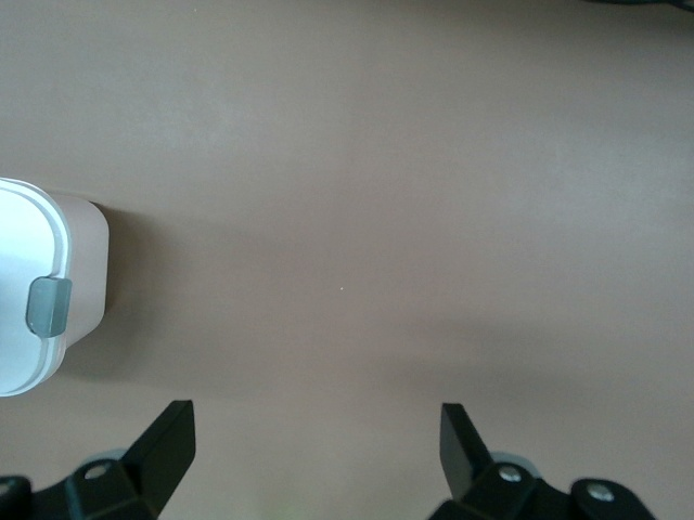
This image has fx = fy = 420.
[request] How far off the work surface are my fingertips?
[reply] 44.6 cm
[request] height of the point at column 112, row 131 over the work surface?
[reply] 0.0 cm
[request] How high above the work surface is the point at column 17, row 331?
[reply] 14.9 cm
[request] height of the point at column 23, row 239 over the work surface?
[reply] 14.7 cm
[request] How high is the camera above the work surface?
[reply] 60.0 cm
